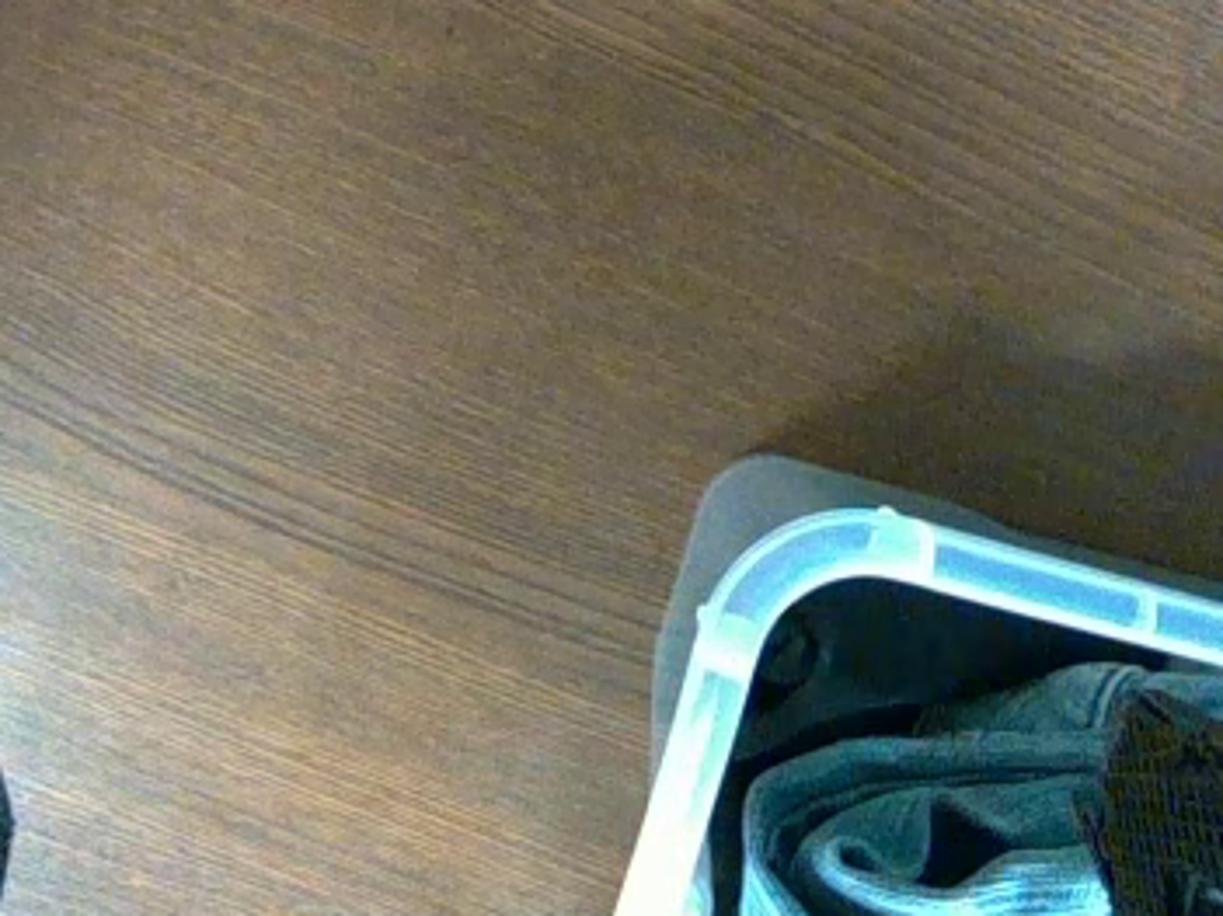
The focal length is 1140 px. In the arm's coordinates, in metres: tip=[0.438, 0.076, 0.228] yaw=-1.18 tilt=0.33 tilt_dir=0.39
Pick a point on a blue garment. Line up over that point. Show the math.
Blue garment: pixel (918, 858)
Where the gripper would land: (559, 371)
Gap right in the image ≈ 0.067 m
Gap up in the image ≈ -0.073 m
Image right, in the arm's axes = (cos(yaw), sin(yaw)) = (cos(-1.18), sin(-1.18)) = (0.381, -0.925)
Image up, in the arm's axes = (-sin(yaw), cos(yaw)) = (0.925, 0.381)
Move = gap right × image right + gap up × image up = 0.067 × (0.381, -0.925) + (-0.073) × (0.925, 0.381) = (-0.042, -0.090) m
Goal = tip + move = (0.438, 0.076) + (-0.042, -0.090) = (0.396, -0.014) m
Distance to move = √((-0.042)² + (-0.090)²) = 0.099 m
Lined up before moving (within 0.02 m)? 0.099 ≥ 0.02, so no
